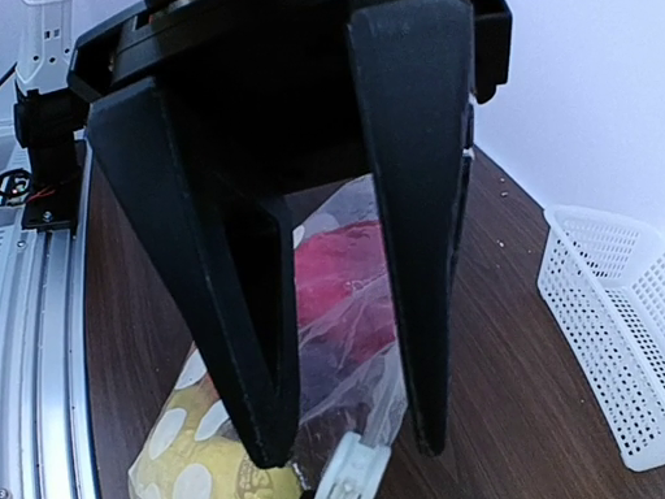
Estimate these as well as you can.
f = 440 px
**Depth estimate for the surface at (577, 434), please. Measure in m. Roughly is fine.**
Estimated at 0.37 m.

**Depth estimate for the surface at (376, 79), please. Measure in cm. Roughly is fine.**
Estimated at 6 cm.

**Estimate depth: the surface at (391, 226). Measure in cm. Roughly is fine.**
About 7 cm from the camera.

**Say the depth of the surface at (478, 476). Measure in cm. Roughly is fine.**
Estimated at 32 cm.

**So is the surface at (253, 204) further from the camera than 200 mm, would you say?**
No

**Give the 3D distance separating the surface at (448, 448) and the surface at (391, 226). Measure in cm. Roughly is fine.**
My estimate is 34 cm.

